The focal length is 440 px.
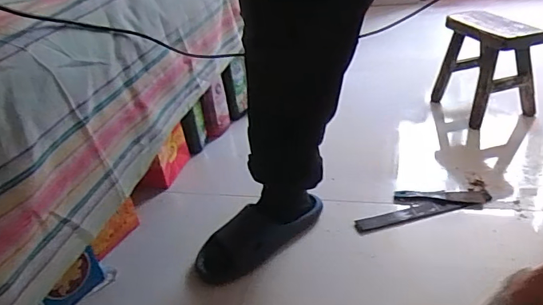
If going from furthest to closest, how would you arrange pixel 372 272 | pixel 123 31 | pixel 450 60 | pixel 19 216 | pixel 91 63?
pixel 450 60 → pixel 372 272 → pixel 123 31 → pixel 91 63 → pixel 19 216

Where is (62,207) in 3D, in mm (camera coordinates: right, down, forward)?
(-215, 58, 467)

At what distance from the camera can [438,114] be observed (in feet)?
4.329

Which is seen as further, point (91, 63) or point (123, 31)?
point (123, 31)

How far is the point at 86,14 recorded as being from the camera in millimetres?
558

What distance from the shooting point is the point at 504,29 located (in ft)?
3.406

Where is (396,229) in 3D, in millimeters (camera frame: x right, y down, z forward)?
(253, 156, 863)

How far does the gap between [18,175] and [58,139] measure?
0.205 feet

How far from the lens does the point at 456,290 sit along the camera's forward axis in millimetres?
727

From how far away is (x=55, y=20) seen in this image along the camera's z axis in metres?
0.504

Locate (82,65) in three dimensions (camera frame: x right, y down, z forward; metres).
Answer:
(-0.214, -0.099, 0.515)

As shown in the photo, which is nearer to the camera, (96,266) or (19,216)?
(19,216)

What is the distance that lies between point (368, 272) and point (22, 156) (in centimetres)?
58.3

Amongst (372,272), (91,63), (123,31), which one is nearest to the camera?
(91,63)

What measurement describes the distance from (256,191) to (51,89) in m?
0.921

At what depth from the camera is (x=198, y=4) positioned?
2.572ft

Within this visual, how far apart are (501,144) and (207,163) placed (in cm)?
85.9

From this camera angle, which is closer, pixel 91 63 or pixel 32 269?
pixel 32 269

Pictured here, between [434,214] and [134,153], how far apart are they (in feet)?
1.984

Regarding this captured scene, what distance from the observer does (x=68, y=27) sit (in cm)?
51.7

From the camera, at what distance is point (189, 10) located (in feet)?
2.456

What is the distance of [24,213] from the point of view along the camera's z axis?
1.375ft

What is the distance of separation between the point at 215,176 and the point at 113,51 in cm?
73.1
